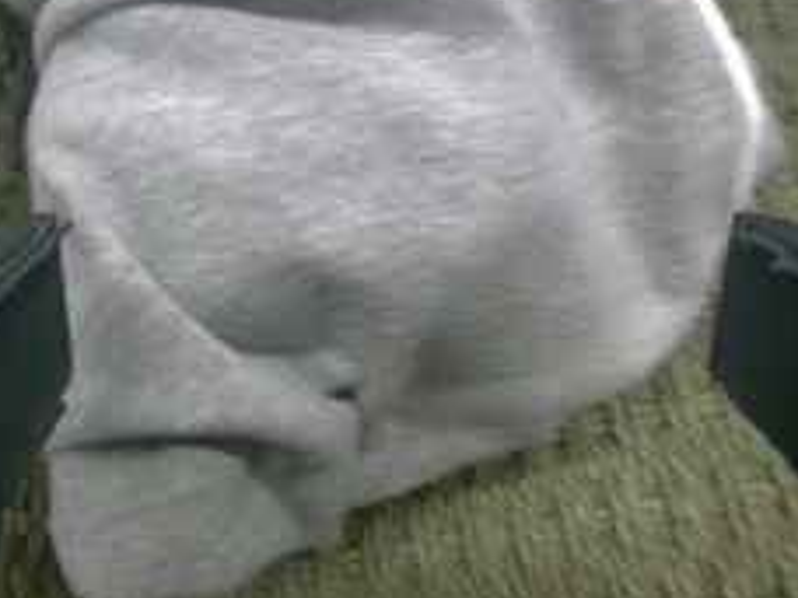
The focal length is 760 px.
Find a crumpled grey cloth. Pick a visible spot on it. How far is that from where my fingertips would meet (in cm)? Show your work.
Where the fingertips would meet: pixel (386, 250), depth ≈ 11.4 cm
Crumpled grey cloth: pixel (351, 131), depth ≈ 11.3 cm
Ahead = object depth - fingertip depth = 11.3 - 11.4 = -0.1 cm
Right of the fingertips ≈ -0.5 cm
Down from the fingertips ≈ -1.8 cm
Distance = √(ahead² + right² + down²) = √((-0.1)² + (-0.5)² + (-1.8)²) = 1.9 cm
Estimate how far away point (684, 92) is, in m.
0.134
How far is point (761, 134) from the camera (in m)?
0.139
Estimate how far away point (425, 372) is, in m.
0.129
